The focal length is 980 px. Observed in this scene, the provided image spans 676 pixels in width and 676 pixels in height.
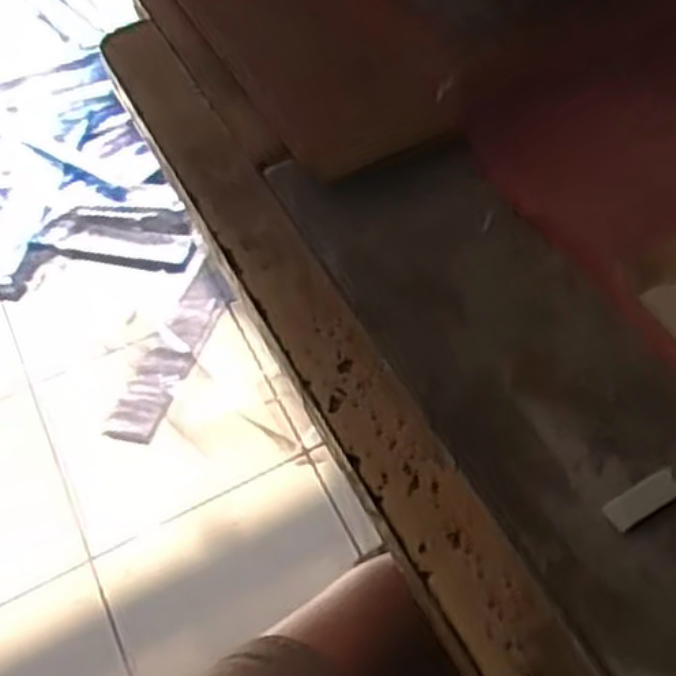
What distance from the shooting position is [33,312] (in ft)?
5.454

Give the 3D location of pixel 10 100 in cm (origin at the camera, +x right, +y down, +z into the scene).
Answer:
(-62.3, -46.2, 194.5)

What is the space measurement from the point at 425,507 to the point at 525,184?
0.160 metres

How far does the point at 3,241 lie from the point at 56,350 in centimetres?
25.2

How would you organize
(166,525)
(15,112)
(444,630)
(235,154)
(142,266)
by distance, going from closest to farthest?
(444,630)
(235,154)
(166,525)
(142,266)
(15,112)

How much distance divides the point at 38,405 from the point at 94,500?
183 mm

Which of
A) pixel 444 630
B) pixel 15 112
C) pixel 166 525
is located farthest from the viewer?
pixel 15 112

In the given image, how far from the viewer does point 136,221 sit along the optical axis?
1.684m

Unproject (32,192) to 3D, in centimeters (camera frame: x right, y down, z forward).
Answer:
(-52.5, -25.8, 177.6)

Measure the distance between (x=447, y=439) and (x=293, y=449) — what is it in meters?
1.063

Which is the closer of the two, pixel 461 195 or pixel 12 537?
pixel 461 195

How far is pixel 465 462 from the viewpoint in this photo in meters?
0.387

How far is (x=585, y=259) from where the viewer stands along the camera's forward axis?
16.91 inches

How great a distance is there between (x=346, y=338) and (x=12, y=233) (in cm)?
142.7

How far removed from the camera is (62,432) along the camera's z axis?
1.507m

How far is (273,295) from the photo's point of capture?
0.455 m

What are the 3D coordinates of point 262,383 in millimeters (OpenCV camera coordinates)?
(-108, 64, 1511)

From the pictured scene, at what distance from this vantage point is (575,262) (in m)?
0.430

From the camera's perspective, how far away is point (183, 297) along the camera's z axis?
162.5 cm

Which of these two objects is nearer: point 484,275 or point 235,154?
point 484,275

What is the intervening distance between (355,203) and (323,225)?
0.018 meters

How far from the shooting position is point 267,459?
1.450 metres

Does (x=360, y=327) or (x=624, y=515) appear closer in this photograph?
(x=624, y=515)
